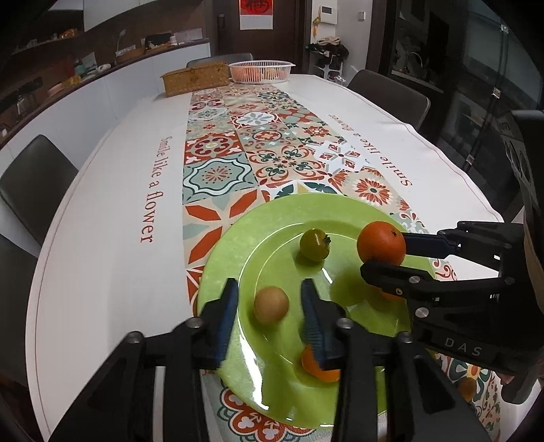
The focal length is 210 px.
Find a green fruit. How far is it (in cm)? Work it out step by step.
Pixel: (314, 241)
Edge pixels: (310, 259), (320, 229)
Span in the image = √((320 − 310)² + (259 − 229)²) = 32 px
Real span ≈ 2.7 cm
Depth = focal length × real span ÷ span in the image = 210 × 2.7 ÷ 32 = 17.7 cm
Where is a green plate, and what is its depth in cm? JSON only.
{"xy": [257, 252], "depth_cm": 18.6}
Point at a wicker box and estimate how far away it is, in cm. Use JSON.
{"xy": [186, 80], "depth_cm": 58.4}
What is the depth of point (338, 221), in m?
0.21
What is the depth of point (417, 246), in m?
0.14
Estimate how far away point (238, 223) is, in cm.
19.4
